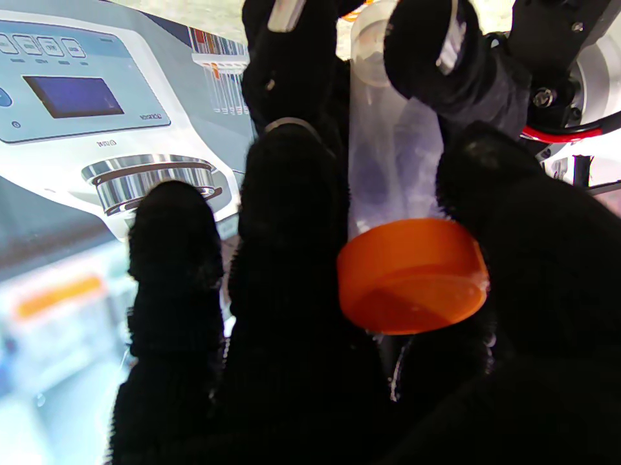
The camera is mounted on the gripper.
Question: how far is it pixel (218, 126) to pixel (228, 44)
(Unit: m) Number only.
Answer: 0.248

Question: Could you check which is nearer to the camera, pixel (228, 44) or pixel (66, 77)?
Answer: pixel (66, 77)

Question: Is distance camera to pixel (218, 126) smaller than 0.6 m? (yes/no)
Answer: no

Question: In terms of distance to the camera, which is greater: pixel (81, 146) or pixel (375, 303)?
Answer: pixel (81, 146)

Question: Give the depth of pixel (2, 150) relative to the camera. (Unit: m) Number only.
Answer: 0.501

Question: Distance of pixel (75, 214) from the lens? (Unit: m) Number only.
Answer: 0.579

